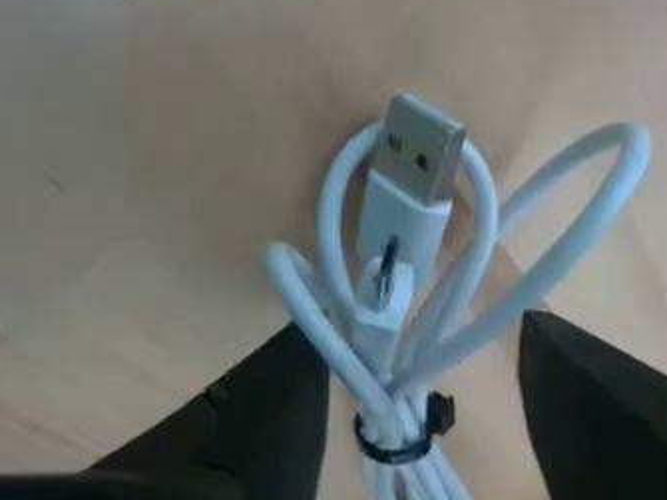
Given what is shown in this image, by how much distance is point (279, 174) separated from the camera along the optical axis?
0.10m

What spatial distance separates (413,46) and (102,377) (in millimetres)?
79

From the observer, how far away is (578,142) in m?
0.10

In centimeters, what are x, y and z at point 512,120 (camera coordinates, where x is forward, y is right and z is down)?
(10.3, 2.9, -2.1)

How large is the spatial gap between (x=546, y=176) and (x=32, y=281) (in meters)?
0.09

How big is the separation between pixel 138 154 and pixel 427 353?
0.177 ft

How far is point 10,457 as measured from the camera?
127 millimetres

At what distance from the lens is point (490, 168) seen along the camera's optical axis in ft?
0.35

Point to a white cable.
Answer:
(409,285)

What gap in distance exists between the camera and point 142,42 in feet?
0.29

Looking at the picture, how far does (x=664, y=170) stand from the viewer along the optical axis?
113 millimetres

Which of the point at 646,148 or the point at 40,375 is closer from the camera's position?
the point at 646,148

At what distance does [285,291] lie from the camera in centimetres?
9.5

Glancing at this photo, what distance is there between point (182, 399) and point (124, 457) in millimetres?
63

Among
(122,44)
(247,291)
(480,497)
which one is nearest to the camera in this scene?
(122,44)

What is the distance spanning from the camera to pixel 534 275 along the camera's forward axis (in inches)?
3.64

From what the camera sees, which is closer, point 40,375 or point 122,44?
point 122,44

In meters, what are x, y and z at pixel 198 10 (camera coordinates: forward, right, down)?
(0.088, -0.018, -0.032)
